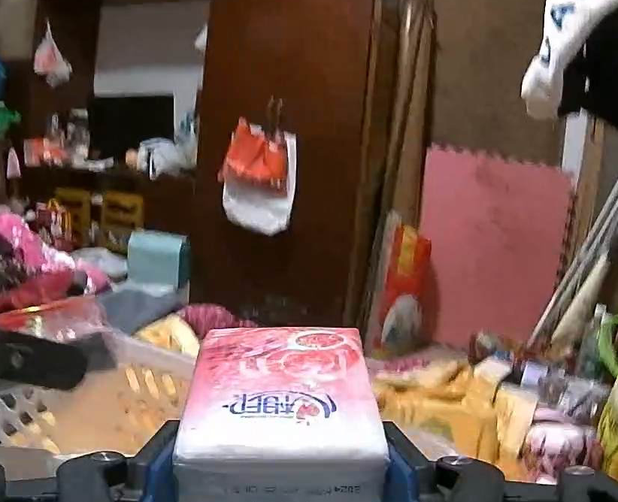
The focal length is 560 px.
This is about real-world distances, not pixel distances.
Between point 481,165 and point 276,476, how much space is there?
102.64 inches

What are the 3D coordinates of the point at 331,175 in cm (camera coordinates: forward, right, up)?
(235.7, 9.7, 31.9)

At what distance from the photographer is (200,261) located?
8.564 ft

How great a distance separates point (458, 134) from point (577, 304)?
1.283 meters

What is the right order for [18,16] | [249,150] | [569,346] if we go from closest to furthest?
1. [569,346]
2. [249,150]
3. [18,16]

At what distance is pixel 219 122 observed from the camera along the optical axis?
2486 millimetres

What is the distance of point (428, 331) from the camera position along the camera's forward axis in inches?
104.91

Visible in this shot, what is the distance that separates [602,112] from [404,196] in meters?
1.600

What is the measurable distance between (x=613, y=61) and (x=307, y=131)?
1.544 metres

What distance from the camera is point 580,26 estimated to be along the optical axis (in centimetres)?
89.9

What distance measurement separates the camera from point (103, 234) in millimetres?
2755

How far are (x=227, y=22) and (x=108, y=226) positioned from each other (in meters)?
1.178

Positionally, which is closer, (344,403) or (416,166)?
(344,403)

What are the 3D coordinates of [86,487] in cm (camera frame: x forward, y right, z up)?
(8.2, -3.7, -3.9)

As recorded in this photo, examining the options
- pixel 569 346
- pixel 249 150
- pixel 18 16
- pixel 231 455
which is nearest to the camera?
pixel 231 455

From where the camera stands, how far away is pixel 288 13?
2.296m

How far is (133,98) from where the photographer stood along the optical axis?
2.914 m

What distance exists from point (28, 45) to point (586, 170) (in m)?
3.040

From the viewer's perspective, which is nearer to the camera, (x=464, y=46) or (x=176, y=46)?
(x=464, y=46)

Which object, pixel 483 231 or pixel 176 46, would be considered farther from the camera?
pixel 176 46

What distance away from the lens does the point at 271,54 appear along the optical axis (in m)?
2.350

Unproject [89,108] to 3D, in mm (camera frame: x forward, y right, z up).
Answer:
(3034, -1267, 852)

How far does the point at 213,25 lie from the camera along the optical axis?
7.927ft
